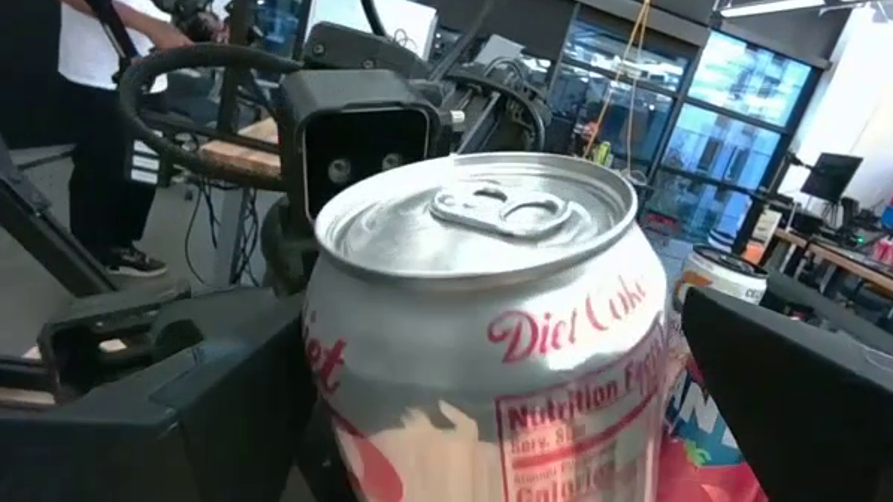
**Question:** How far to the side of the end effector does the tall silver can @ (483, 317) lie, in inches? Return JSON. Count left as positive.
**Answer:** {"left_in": 0.4}

